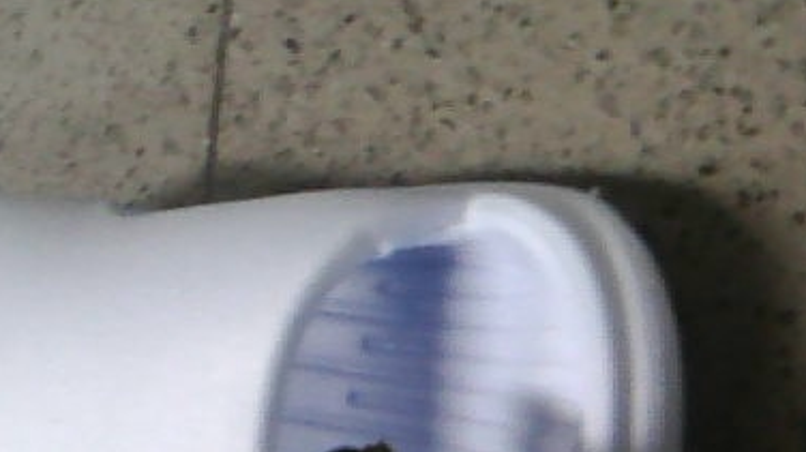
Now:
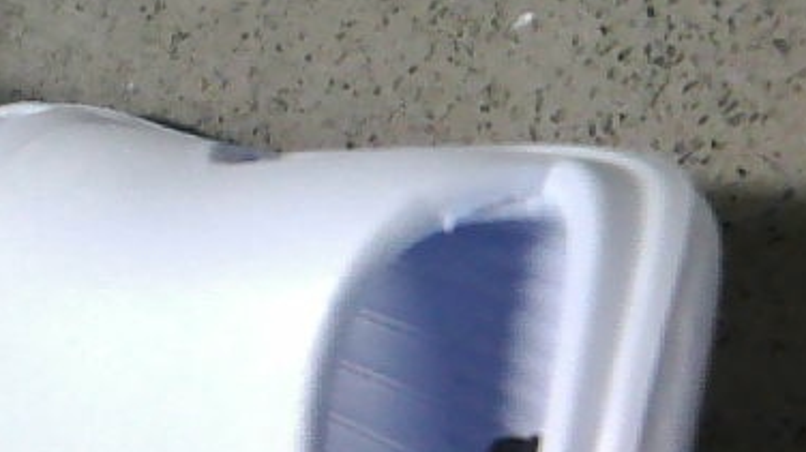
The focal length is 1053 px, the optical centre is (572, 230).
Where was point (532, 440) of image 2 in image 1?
moved
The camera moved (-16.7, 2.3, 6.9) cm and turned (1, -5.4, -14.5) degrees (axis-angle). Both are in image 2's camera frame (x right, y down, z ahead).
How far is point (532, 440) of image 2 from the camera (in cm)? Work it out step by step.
In image 1: it moved, so can't triangulate
Depth by eye ~ 11.2 cm
